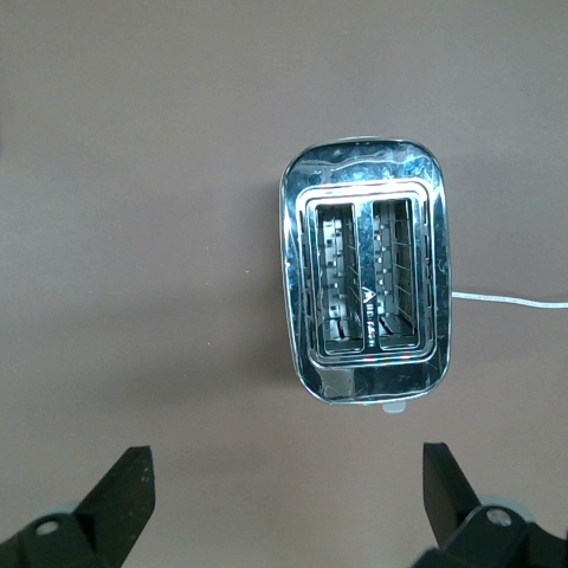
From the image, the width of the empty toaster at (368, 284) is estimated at 0.15 m.
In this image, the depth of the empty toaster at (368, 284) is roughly 0.42 m.
